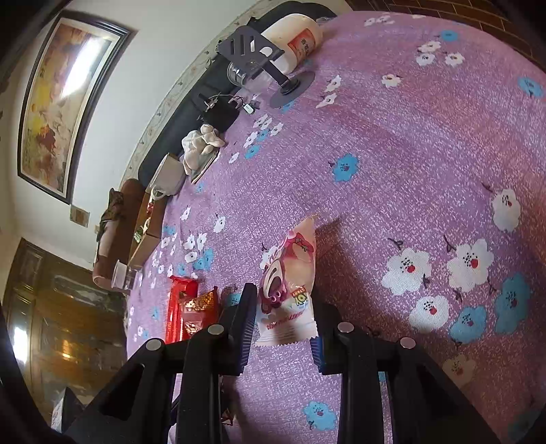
The pink bear snack packet seen at (288, 283) and the point at (268, 353) sit about 6 centimetres from each other.
Between the pink bear snack packet seen at (288, 283) and the point at (268, 353), the object deeper in the scene is the point at (268, 353).
The point at (258, 247) sits 17 centimetres from the camera.
The real-world distance between the point at (297, 286) and the point at (313, 87) is approximately 23 centimetres.
Taking depth into account, the point at (273, 399) and the point at (426, 322) are 11 centimetres apart.
From where the picture was taken, the point at (398, 169) is about 11 centimetres away.
The vector from the point at (398, 169) to the point at (258, 247) has a length of 12 centimetres.
Measured from the camera, the point at (313, 87) is 21 centimetres away.
